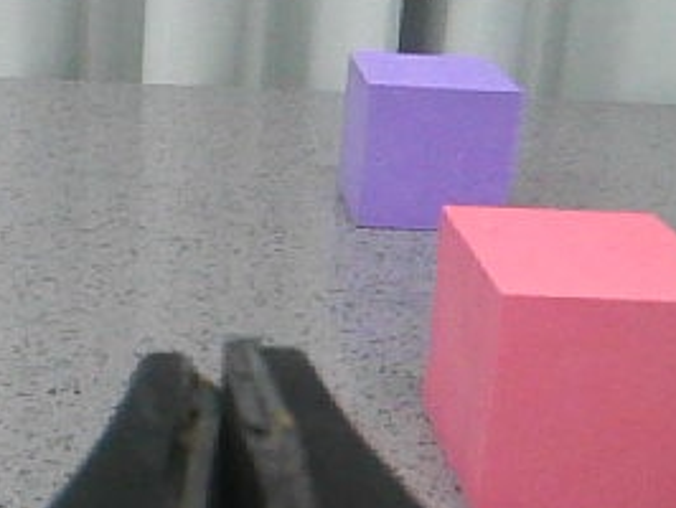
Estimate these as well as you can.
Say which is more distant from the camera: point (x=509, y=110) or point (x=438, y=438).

point (x=509, y=110)

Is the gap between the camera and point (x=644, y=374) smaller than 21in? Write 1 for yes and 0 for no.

1

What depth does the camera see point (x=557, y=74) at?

31.0in

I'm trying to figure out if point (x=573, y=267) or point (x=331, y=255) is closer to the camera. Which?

point (x=573, y=267)

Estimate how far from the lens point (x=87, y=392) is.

14.0in

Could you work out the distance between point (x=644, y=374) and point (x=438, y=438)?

2.6in

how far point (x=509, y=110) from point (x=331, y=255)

3.6in

